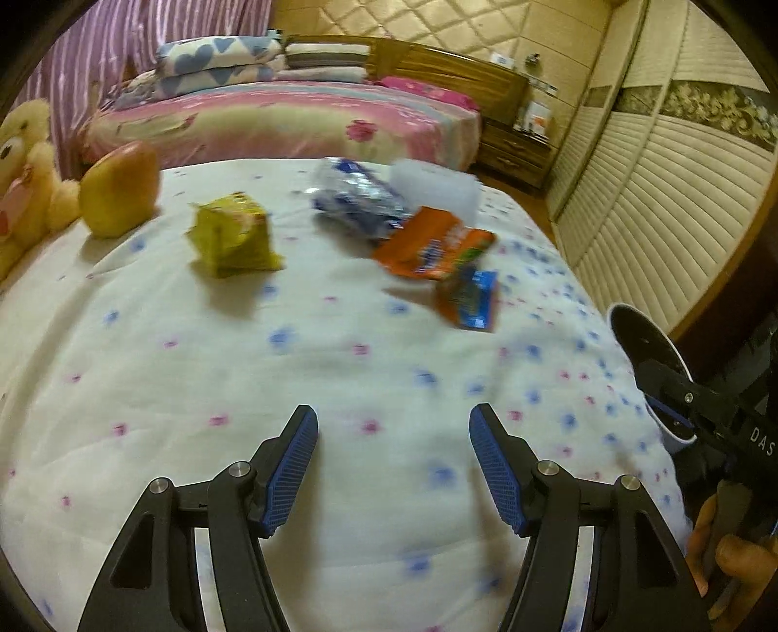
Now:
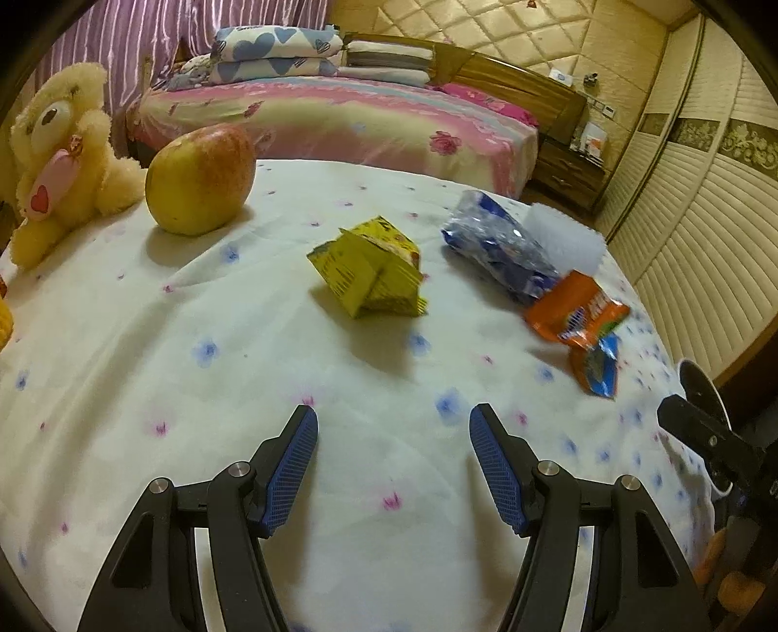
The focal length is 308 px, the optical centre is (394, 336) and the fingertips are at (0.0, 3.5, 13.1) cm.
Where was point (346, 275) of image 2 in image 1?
[203, 242]
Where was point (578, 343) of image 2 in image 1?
[433, 274]
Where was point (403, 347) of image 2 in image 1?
[254, 295]
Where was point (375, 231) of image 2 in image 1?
[227, 203]
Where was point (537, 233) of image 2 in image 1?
[398, 183]
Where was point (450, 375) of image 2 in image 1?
[291, 314]
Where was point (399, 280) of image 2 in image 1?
[240, 236]
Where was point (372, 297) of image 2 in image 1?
[223, 256]
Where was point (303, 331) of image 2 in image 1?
[177, 293]
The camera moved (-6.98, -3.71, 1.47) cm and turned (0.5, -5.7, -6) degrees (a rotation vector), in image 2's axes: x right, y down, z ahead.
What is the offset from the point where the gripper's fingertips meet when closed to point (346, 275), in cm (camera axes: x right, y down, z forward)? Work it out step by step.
Match in image 1: (203, 242)
Lens distortion: too large to triangulate
Estimated depth ≈ 15.4 cm
Right of the camera ≈ -2.5 cm
Down from the camera ≈ -3.2 cm
From the fingertips = (right, down, depth) - fingertips = (-2.5, -3.2, 15.4) - (0.0, 3.5, 13.1) = (-2.5, -6.7, 2.3) cm
Between the fingers? no
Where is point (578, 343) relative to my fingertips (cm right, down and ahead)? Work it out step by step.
Match in image 1: (433, 274)
Lens distortion: too large to triangulate
Estimated depth ≈ 17.2 cm
Right of the camera ≈ 11.8 cm
Down from the camera ≈ 0.4 cm
From the fingertips = (right, down, depth) - fingertips = (11.8, 0.4, 17.2) - (0.0, 3.5, 13.1) = (11.8, -3.1, 4.1) cm
Between the fingers? no
